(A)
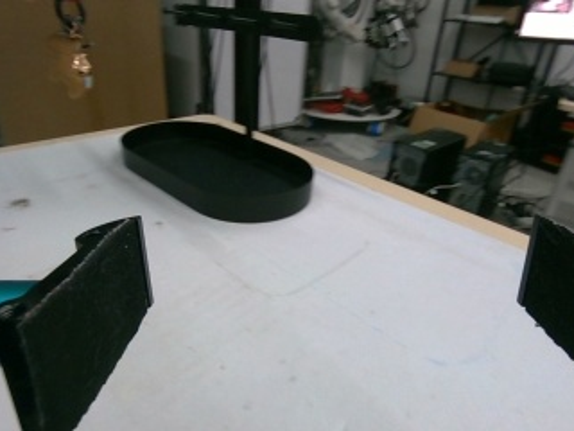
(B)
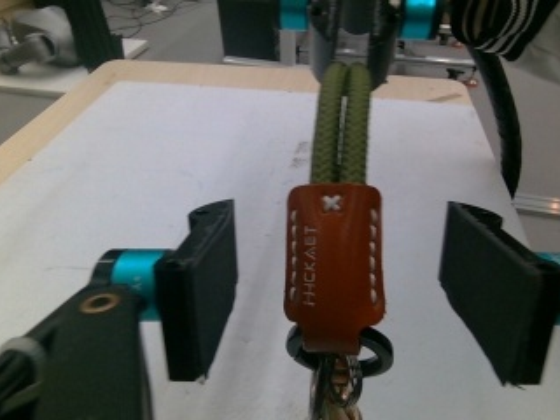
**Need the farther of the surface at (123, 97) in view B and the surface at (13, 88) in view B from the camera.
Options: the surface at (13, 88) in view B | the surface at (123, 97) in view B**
the surface at (13, 88) in view B

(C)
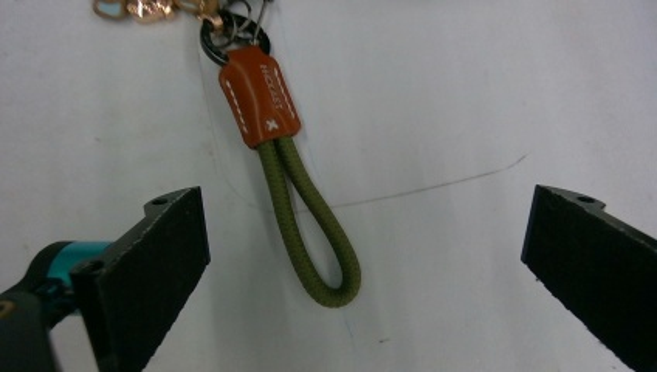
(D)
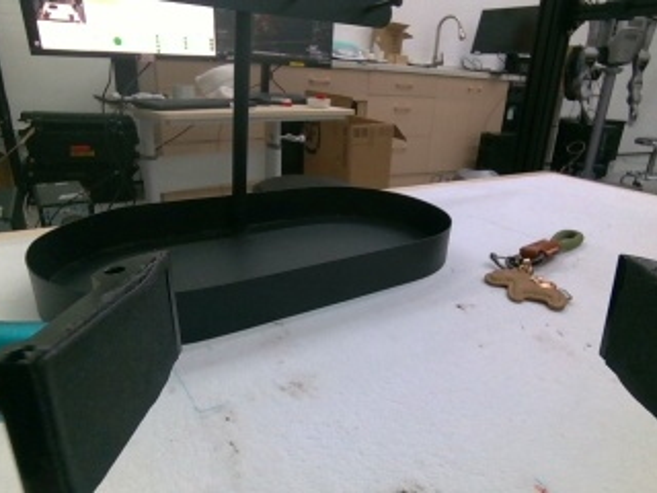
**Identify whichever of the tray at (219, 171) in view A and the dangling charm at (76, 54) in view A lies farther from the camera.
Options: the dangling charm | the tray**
the tray

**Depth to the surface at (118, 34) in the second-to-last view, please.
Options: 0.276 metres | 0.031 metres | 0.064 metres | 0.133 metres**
0.133 metres

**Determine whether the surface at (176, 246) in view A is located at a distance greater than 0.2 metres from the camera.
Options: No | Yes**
Yes

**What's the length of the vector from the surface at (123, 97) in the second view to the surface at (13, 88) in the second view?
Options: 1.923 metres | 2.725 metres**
1.923 metres

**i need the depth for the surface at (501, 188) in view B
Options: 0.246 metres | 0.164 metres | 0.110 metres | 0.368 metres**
0.368 metres

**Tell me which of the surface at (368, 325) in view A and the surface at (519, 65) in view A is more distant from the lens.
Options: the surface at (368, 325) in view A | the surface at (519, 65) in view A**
the surface at (519, 65) in view A

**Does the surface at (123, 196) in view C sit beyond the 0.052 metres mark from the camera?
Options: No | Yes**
Yes

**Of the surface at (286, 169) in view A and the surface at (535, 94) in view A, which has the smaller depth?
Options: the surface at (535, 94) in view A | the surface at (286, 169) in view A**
the surface at (286, 169) in view A

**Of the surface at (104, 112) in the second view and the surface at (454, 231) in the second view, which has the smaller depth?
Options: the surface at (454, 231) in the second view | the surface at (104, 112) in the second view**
the surface at (454, 231) in the second view

